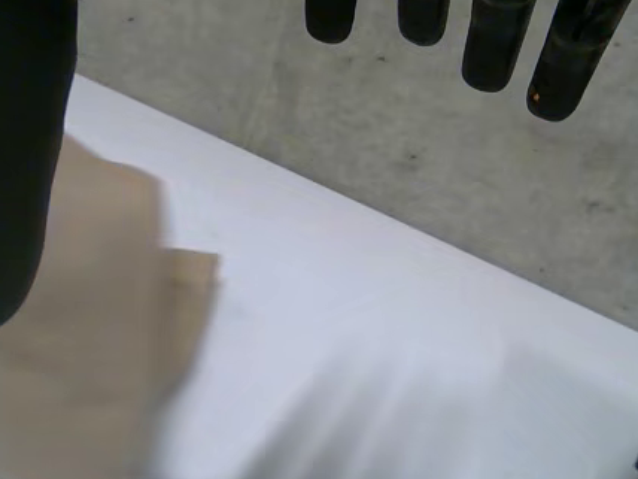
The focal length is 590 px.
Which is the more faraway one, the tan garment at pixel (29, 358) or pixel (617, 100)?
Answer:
pixel (617, 100)
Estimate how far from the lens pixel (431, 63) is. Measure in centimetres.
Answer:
65.7 cm
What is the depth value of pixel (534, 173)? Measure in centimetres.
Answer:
64.8 cm
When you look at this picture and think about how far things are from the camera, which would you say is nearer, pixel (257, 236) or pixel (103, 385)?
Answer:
pixel (103, 385)
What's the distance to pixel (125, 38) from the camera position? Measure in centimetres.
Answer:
79.2 cm
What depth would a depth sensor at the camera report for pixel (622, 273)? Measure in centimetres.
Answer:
64.2 cm
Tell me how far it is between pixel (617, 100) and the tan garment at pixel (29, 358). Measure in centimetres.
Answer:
58.0 cm
